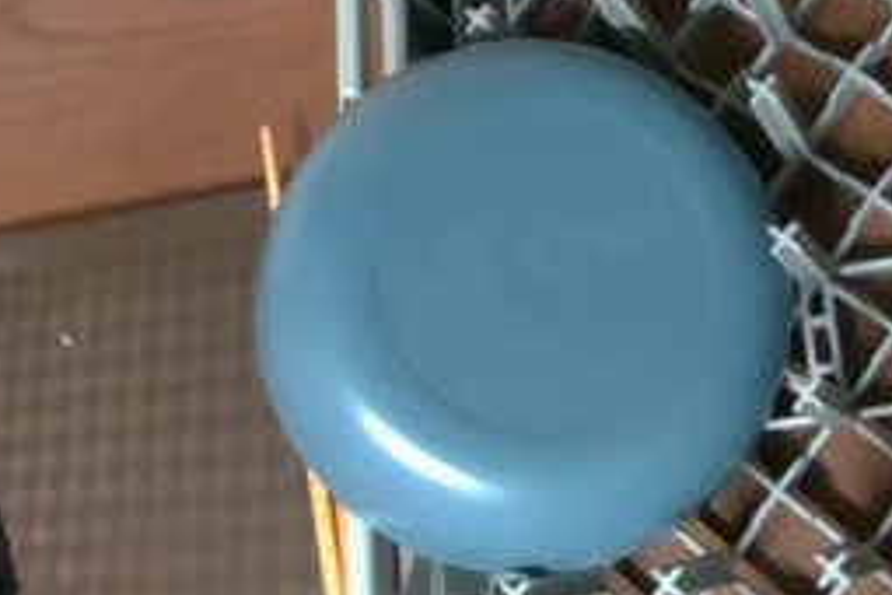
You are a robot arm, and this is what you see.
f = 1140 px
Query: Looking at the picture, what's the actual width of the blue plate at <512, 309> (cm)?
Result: Close to 18.3 cm.
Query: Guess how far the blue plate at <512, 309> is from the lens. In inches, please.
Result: 14.9 in from the camera.
